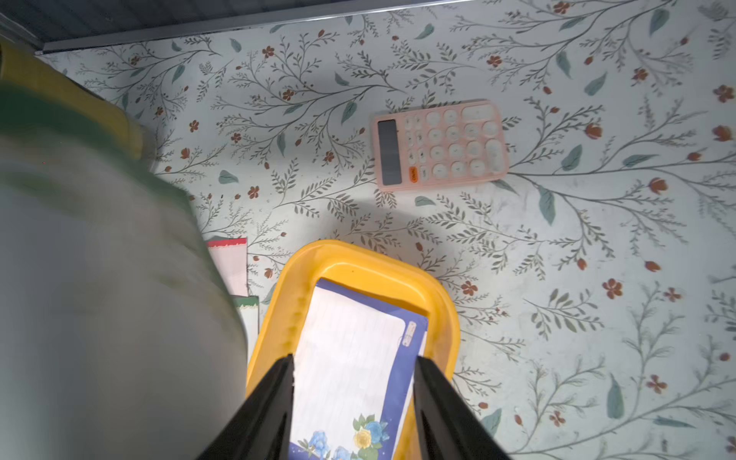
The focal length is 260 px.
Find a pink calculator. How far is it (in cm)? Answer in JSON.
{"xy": [440, 145], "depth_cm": 28.6}
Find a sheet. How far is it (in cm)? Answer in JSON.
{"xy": [349, 353], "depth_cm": 26.8}
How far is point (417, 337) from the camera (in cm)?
26.1
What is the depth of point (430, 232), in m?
0.286
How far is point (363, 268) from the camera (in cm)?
28.6
